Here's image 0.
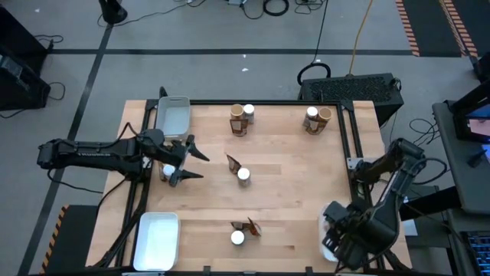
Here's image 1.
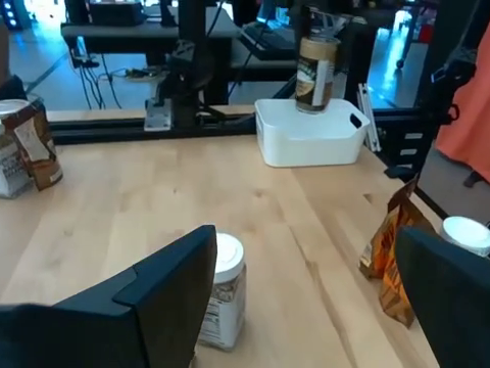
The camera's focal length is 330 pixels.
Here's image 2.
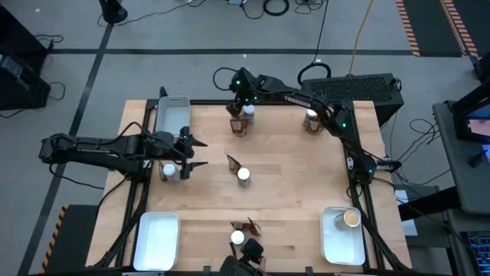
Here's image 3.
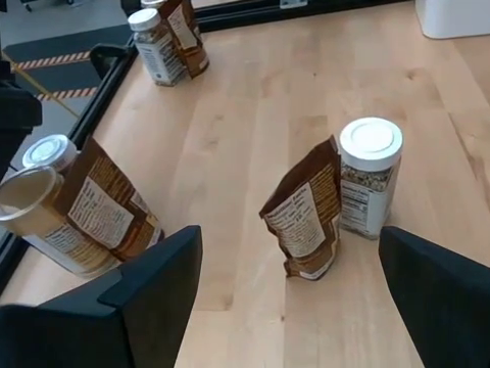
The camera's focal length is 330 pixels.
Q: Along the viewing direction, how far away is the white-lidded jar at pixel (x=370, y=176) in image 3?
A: It's about 23.9 centimetres away.
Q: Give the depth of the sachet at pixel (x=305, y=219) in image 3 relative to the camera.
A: Roughly 23.6 centimetres from the viewpoint.
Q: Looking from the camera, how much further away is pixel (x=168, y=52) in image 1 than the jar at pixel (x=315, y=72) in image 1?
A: I'd say 44.5 centimetres.
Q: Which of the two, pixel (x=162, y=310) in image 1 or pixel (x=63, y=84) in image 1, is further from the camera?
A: It would be pixel (x=63, y=84) in image 1.
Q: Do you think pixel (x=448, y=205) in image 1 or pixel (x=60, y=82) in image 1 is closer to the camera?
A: Pixel (x=448, y=205) in image 1, it seems.
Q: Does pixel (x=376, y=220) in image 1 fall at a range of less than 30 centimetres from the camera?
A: no
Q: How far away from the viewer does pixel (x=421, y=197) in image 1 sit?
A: Pixel (x=421, y=197) in image 1 sits about 51.7 centimetres away.
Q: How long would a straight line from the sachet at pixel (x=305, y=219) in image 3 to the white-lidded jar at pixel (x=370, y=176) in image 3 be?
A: Around 5.8 centimetres.
